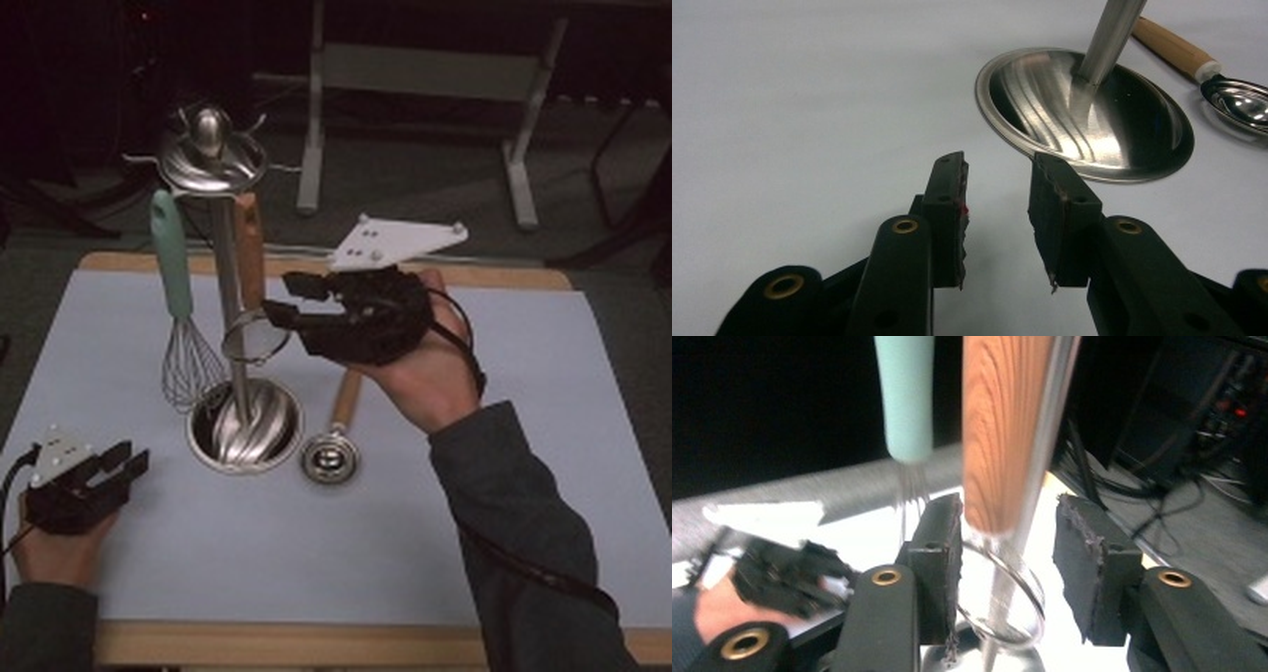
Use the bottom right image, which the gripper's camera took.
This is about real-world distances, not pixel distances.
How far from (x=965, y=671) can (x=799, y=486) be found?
1.264m

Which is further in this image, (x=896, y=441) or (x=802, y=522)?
(x=802, y=522)

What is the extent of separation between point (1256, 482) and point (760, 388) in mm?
1955

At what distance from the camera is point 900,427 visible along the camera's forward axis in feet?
0.489

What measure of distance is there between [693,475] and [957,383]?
1037 mm

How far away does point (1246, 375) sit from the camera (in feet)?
4.938

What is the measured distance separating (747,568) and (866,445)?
117.1cm

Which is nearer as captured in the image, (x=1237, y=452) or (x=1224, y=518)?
(x=1224, y=518)

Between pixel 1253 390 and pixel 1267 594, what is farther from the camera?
pixel 1253 390

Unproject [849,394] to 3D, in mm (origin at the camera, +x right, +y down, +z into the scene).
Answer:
(-432, -393, 1245)

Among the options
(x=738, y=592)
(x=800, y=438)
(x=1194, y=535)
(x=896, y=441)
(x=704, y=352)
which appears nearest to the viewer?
(x=896, y=441)

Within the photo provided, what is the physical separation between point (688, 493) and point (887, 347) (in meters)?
1.479

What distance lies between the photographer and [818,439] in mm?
1300

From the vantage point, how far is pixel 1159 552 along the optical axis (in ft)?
4.376

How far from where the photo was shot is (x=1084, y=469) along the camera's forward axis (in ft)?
4.571

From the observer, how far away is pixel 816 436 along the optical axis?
1287 mm

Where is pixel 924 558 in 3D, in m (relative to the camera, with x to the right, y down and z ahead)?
(-0.010, 0.012, 0.073)

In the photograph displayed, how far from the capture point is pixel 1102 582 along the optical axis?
7.4 cm

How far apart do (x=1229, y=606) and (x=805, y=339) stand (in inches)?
65.11

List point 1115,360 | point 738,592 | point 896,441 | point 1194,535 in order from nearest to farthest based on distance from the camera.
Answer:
point 896,441 < point 738,592 < point 1115,360 < point 1194,535

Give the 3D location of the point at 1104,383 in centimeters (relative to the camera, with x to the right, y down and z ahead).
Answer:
(48.3, -43.1, 122.6)

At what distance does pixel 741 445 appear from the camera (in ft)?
3.925

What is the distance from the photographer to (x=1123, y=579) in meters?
0.074
